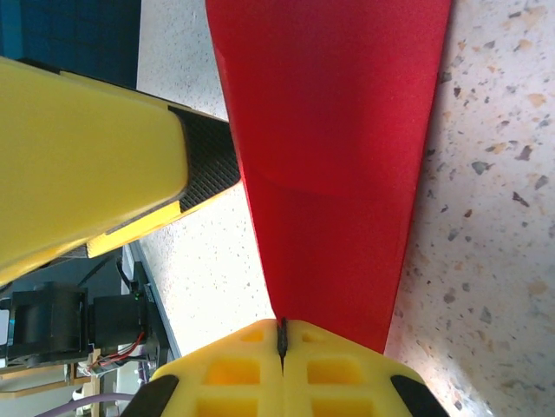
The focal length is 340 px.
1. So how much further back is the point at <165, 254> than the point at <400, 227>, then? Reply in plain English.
The gap is 11.3 inches.
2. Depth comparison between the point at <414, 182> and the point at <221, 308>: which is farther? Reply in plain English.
I think the point at <221, 308>.
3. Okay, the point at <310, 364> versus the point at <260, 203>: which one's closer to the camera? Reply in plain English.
The point at <310, 364> is nearer.
